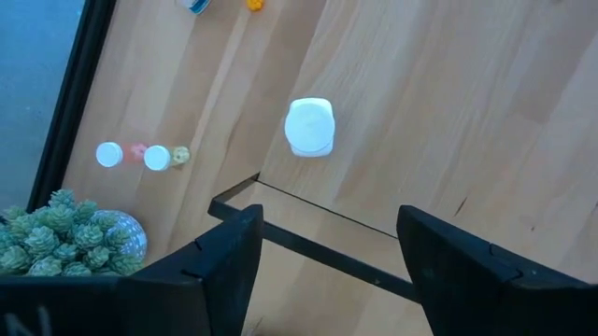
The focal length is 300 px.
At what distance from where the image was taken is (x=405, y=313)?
1.263 ft

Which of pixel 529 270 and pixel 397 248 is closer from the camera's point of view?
pixel 529 270

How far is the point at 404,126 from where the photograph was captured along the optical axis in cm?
31.5

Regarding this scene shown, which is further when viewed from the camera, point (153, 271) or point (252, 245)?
point (252, 245)

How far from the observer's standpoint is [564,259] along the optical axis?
36.0 centimetres

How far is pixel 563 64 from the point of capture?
33.5cm

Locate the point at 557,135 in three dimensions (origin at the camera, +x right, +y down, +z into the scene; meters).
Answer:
(0.294, -0.041, 0.344)

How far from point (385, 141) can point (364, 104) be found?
0.045 meters

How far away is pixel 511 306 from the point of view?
0.054 meters

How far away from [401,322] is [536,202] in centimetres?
22.1

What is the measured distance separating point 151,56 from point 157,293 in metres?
0.399

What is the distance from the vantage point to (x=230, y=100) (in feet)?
1.218

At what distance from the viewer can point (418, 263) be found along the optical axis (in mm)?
88

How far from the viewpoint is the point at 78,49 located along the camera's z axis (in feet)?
1.188

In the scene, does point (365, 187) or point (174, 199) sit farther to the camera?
point (174, 199)

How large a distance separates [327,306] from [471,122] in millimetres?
280

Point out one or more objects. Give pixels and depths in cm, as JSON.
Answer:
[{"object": "white cap", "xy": [310, 126], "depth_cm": 23.8}, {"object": "green plant", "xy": [64, 232], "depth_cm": 29.7}]

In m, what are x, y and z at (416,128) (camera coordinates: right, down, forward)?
(0.119, -0.045, 0.314)
